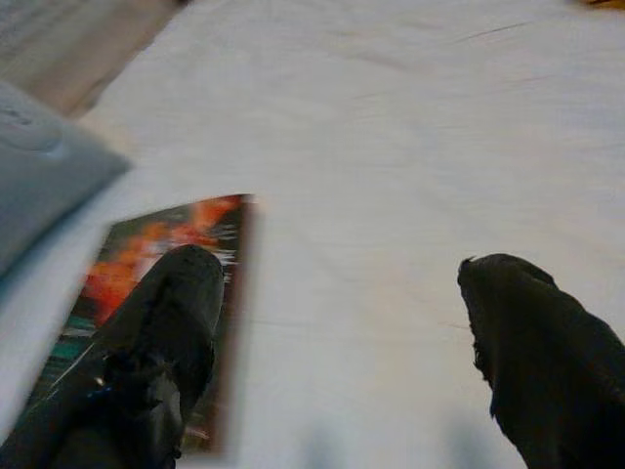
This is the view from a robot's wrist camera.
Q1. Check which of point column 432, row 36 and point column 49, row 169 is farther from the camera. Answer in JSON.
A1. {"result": "point column 432, row 36"}

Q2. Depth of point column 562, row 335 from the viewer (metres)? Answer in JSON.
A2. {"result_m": 0.068}

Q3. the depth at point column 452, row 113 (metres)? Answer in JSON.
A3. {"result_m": 0.410}

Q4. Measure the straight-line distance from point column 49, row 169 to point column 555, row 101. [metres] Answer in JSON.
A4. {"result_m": 0.502}

